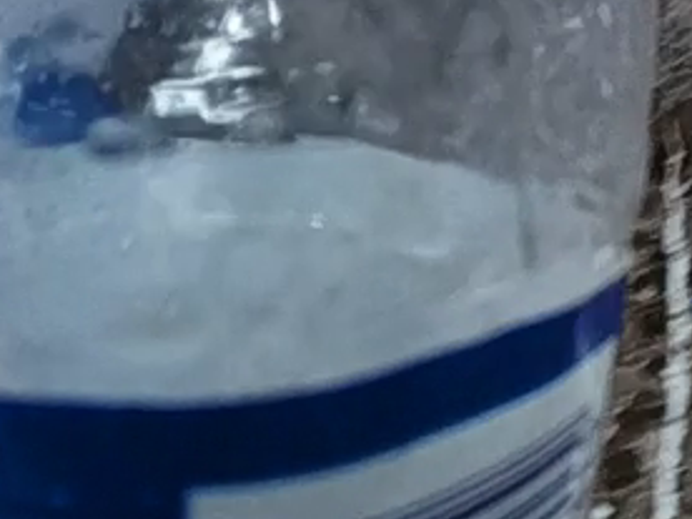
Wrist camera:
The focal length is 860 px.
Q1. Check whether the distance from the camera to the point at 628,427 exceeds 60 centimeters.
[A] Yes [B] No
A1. [B] No

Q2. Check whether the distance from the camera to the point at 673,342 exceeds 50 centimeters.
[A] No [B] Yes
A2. [A] No

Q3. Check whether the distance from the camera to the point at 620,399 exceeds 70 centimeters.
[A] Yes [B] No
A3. [B] No

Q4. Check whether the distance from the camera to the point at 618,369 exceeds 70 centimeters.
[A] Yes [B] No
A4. [B] No

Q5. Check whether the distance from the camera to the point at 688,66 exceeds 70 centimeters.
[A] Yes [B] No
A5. [B] No

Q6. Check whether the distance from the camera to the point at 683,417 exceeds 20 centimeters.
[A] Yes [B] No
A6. [A] Yes

